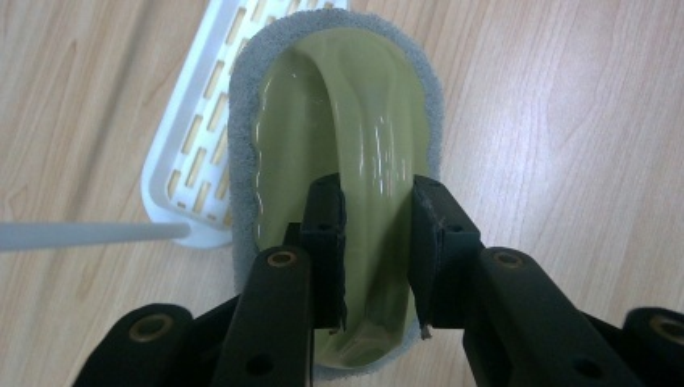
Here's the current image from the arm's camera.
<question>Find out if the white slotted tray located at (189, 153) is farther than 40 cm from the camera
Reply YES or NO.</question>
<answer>NO</answer>
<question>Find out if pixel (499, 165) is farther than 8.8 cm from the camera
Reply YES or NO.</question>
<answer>YES</answer>
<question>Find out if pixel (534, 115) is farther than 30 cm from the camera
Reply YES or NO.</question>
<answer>NO</answer>
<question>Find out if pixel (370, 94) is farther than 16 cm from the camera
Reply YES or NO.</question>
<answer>NO</answer>
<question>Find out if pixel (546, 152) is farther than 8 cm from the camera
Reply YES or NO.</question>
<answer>YES</answer>
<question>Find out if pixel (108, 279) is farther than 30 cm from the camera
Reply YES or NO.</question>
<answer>NO</answer>
